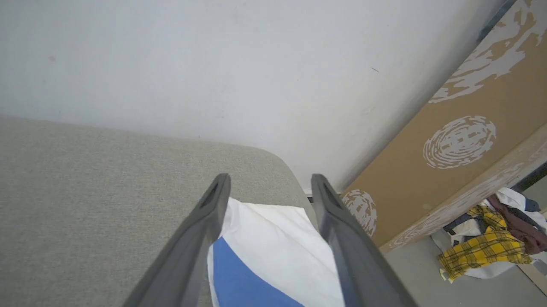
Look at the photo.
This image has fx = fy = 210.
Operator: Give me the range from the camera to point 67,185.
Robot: 9.2 inches
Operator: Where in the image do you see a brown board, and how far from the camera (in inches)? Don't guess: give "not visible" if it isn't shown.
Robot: 462,145, 21.7 inches
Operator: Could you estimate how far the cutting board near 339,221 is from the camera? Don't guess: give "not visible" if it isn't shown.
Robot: not visible
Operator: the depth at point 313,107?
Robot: 22.1 inches
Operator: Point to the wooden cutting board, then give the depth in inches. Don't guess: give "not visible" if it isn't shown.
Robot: not visible
